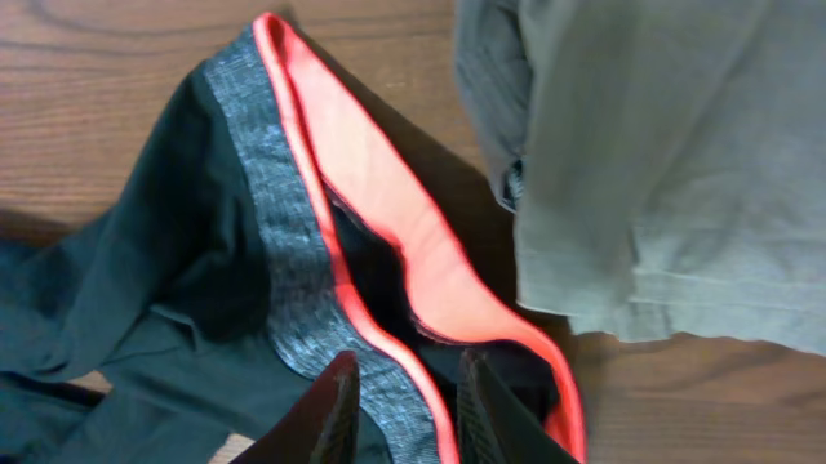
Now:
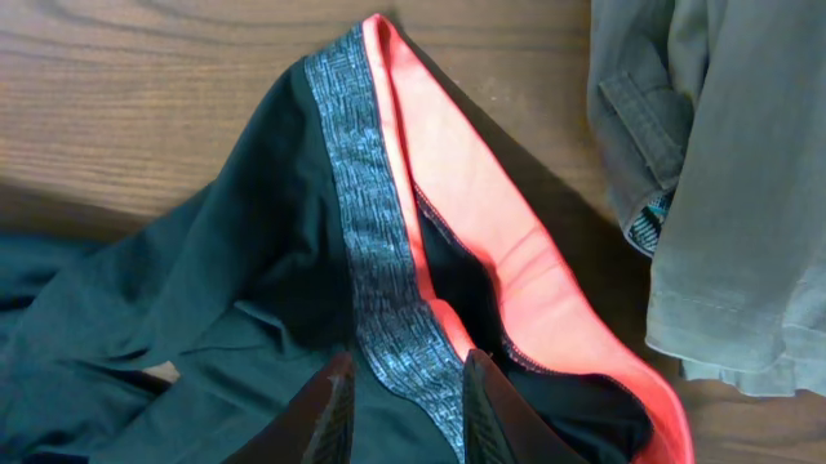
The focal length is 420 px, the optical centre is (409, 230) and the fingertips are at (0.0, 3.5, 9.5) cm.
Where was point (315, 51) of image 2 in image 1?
[213, 54]
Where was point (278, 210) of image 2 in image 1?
[193, 213]
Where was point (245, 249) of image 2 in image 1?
[158, 253]
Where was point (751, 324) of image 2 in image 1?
[596, 272]
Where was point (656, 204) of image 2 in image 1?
[514, 169]
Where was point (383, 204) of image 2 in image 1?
[294, 197]
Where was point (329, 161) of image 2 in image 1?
[239, 161]
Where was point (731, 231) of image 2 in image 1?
[576, 188]
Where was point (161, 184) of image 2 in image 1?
[83, 200]
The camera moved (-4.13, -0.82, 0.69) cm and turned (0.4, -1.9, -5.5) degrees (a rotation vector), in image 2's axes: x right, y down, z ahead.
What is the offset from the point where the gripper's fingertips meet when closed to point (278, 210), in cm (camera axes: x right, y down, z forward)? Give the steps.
In image 1: (193, 213)
Lens distortion: small
Without the rotation = (193, 213) rotated by (-0.4, 1.9, 5.5) degrees = (213, 197)
Parallax in x = 213 − 278 = -65 px
Pixels from centre = 213 − 409 = -196 px
Depth = (focal length × move right − pixels from centre × move ahead) / parallax = (420 × (-4.13) − (-196) × 0.69) / (-65) = (-1734.6 − (-135.24)) / (-65) = -1599.36 / (-65) = 24.6 cm
Right of the camera = (x − centre x) × depth / focal length = (278 − 409) × 24.6 / 420 = -7.7 cm
Down from the camera = (y − centre y) × depth / focal length = (210 − 230) × 24.6 / 420 = -1.2 cm
From the fingertips = (right, down, depth) − fingertips = (-7.7, -1.2, 24.6) − (0.0, 3.5, 9.5) = (-7.7, -4.7, 15.1) cm
Is that point where the fingertips would close? no
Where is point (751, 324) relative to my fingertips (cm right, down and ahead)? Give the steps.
In image 1: (596, 272)
Lens distortion: small
Without the rotation = (596, 272) rotated by (-0.4, 1.9, 5.5) degrees = (608, 294)
Parallax in x = 608 − 751 = -143 px
Pixels from centre = 608 − 409 = 199 px
Depth = (focal length × move right − pixels from centre × move ahead) / parallax = (420 × (-4.13) − 199 × 0.69) / (-143) = (-1734.6 − 137.31) / (-143) = -1871.91 / (-143) = 13.1 cm
Right of the camera = (x − centre x) × depth / focal length = (751 − 409) × 13.1 / 420 = 10.7 cm
Down from the camera = (y − centre y) × depth / focal length = (324 − 230) × 13.1 / 420 = 2.9 cm
From the fingertips = (right, down, depth) − fingertips = (10.7, 2.9, 13.1) − (0.0, 3.5, 9.5) = (10.7, -0.6, 3.6) cm
Is that point where the fingertips would close? no
